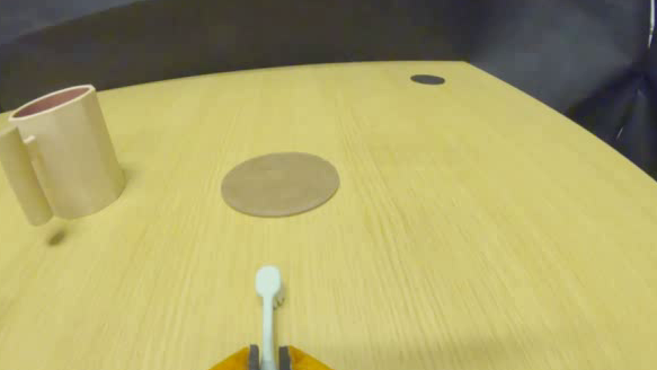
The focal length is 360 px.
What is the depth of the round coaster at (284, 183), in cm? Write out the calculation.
True size ≈ 8.7 cm
Edge pixels: (222, 184), (338, 184)
Apparent size = 338 - 222 = 116 px
Distance from the camera = focal length * true size / apparent size = 360 * 8.7 / 116 = 27.0 cm
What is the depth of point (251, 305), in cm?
17.3
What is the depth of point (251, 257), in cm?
20.3
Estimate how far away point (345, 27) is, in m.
0.545
